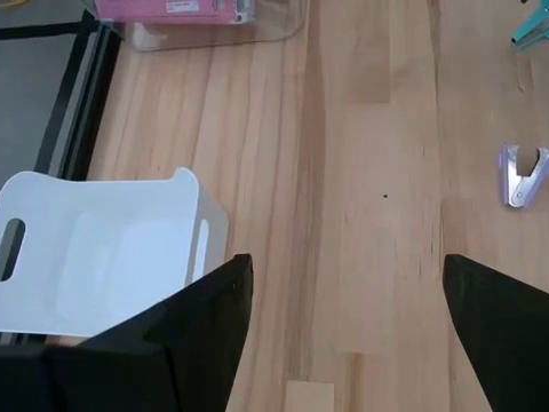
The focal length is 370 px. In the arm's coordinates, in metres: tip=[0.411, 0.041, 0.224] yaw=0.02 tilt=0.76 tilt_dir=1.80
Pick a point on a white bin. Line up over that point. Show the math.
White bin: at (86, 263)
Where the gripper would land: (382, 332)
Offset right in the picture ≈ -0.300 m
Offset up in the picture ≈ 0.070 m
Picture right, in the arm's axes = (cos(yaw), sin(yaw)) = (cos(0.02), sin(0.02)) = (1.000, 0.020)
Picture up, in the arm's axes = (-sin(yaw), cos(yaw)) = (-0.020, 1.000)
Move = offset right × picture right + offset up × picture up = -0.300 × (1.000, 0.020) + 0.070 × (-0.020, 1.000) = (-0.301, 0.064) m
New position = tip + move = (0.411, 0.041) + (-0.301, 0.064) = (0.110, 0.105) m
Distance to move = √((-0.301)² + 0.064²) = 0.308 m
Lined up to begin with (within 0.02 m)? 0.308 ≥ 0.02, so no
